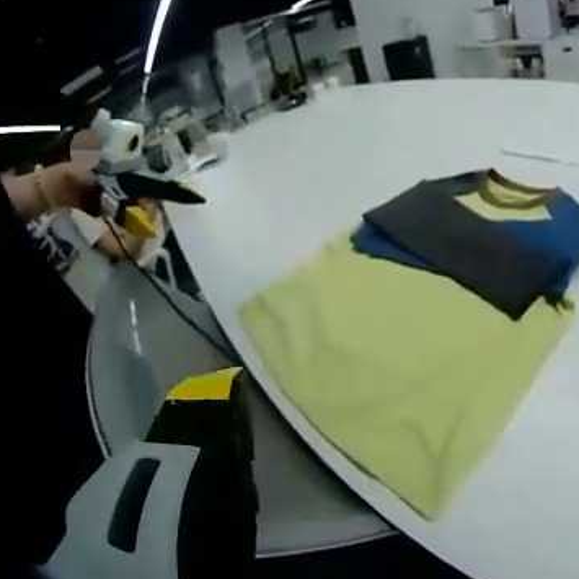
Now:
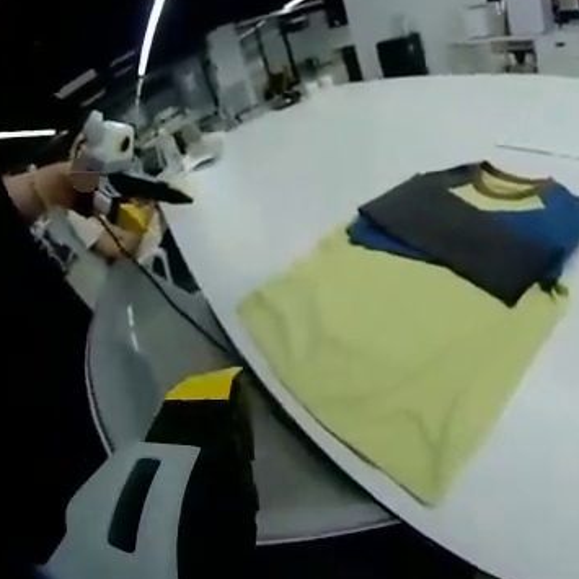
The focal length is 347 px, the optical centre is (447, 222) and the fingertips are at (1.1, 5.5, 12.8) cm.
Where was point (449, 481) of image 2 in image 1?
[451, 493]
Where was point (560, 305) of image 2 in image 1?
[565, 319]
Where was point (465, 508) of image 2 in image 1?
[467, 519]
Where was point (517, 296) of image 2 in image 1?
[523, 309]
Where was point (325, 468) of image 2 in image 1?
[324, 476]
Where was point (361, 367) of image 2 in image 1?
[363, 377]
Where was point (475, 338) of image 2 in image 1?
[480, 350]
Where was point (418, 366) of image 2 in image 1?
[421, 377]
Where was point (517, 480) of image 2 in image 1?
[520, 493]
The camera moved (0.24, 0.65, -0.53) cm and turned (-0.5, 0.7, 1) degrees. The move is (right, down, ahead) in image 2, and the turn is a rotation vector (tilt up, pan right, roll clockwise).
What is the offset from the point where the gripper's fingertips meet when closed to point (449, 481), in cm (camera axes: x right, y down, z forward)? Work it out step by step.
Same point in image 1: (451, 493)
Lens distortion: too large to triangulate
Estimated depth ~ 20.5 cm
Right of the camera ~ 0.2 cm
Down from the camera ~ 19.3 cm
From the fingertips = (right, down, depth) - fingertips = (0.2, 19.3, 20.5) - (1.1, 5.5, 12.8) = (-0.9, 13.8, 7.7) cm
Between the fingers? no
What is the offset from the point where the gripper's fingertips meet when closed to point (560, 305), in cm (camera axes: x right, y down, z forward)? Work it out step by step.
Same point in image 1: (565, 319)
Lens distortion: small
Corrected for the turn = (565, 319) rotated by (0.5, -0.7, -1) degrees = (562, 313)
Parallax in y = 313 - 305 = 8 px, too small to triangulate
Estimated depth ~ 32.7 cm
Right of the camera ~ 11.3 cm
Down from the camera ~ 8.3 cm
From the fingertips = (right, down, depth) - fingertips = (11.3, 8.3, 32.7) - (1.1, 5.5, 12.8) = (10.2, 2.8, 19.9) cm
Between the fingers? no
